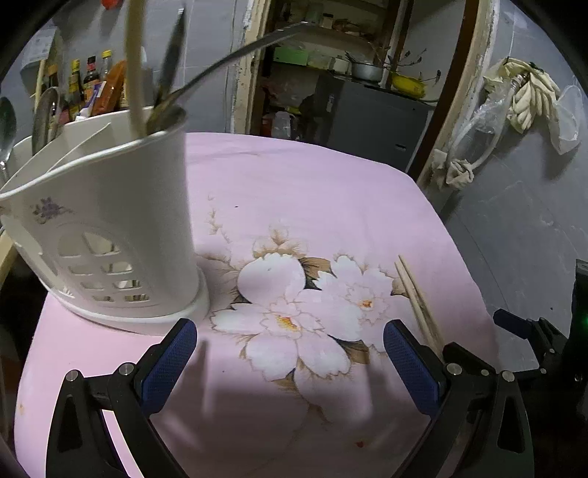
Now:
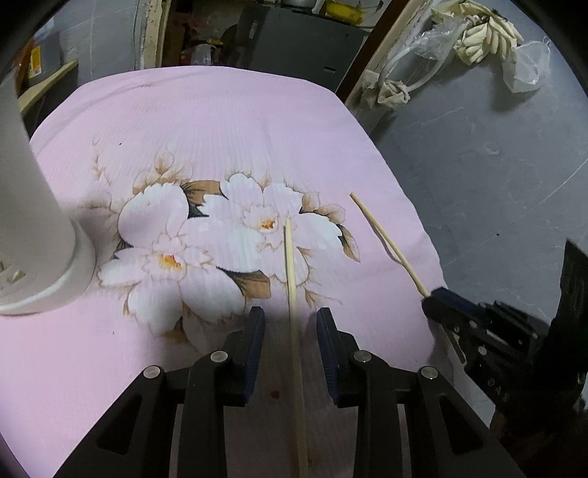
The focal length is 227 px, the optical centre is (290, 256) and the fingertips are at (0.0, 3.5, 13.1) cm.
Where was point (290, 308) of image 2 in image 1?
[385, 375]
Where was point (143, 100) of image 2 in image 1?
[251, 168]
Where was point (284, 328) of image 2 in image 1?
[377, 388]
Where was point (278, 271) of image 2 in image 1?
[375, 342]
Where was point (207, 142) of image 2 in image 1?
[315, 222]
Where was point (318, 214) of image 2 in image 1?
[405, 297]
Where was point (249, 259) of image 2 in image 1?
[353, 330]
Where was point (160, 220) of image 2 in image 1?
[279, 286]
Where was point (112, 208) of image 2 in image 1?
[231, 264]
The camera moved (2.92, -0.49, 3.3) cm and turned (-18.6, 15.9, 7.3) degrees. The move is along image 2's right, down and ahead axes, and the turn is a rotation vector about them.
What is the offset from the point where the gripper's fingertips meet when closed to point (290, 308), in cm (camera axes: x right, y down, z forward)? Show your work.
Match in image 1: (385, 375)
Lens distortion: too large to triangulate
Depth ≈ 13.2 cm
Right of the camera = (x - centre x) * depth / focal length = (290 - 290) * 13.2 / 227 = 0.0 cm
Down from the camera = (y - centre y) * depth / focal length = (308 - 256) * 13.2 / 227 = 3.0 cm
From the fingertips = (right, down, depth) - fingertips = (0.0, 3.0, 13.2) - (0.0, 3.5, 13.1) = (0.0, -0.5, 0.1) cm
Between the fingers? yes
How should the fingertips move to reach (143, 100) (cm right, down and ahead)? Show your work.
Match in image 1: (251, 168)
Lens distortion: too large to triangulate
Depth ≈ 16.3 cm
Right of the camera ≈ -16.2 cm
Down from the camera ≈ -17.1 cm
From the fingertips = (right, down, depth) - fingertips = (-16.2, -17.1, 16.3) - (0.0, 3.5, 13.1) = (-16.2, -20.6, 3.2) cm
Between the fingers? no
